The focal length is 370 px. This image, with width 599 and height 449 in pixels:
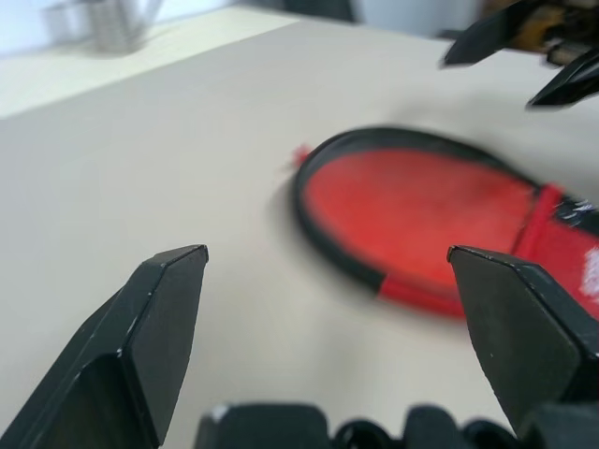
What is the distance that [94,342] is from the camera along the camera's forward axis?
0.059 metres

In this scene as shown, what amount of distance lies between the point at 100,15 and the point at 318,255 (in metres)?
0.569

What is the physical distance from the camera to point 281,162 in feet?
1.050

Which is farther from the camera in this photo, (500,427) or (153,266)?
(153,266)

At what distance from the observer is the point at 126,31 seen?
58.7 centimetres

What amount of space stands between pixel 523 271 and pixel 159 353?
0.074 meters

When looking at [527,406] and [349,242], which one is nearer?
[527,406]

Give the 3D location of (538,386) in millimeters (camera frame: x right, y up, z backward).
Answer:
(43, -29, -66)

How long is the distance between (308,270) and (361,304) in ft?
0.126

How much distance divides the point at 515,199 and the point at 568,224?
0.123ft

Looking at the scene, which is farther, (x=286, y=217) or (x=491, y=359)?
(x=286, y=217)

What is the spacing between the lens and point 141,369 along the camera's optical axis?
0.062m

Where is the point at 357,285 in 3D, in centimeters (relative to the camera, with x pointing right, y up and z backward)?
(3.2, -3.4, -21.6)

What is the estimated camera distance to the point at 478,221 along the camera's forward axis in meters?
0.249

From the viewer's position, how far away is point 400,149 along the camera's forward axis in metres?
0.315

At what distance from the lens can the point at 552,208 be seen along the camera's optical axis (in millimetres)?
251

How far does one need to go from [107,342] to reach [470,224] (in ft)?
0.780

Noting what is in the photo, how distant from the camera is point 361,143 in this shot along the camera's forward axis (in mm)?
317

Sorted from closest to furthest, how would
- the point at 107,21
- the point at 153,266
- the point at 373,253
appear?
1. the point at 153,266
2. the point at 373,253
3. the point at 107,21

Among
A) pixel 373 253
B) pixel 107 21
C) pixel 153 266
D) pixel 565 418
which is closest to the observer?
pixel 565 418

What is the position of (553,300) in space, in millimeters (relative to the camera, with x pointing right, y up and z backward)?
(46, -13, -66)

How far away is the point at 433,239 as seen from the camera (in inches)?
9.13

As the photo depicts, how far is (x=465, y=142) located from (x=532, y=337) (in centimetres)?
29.6
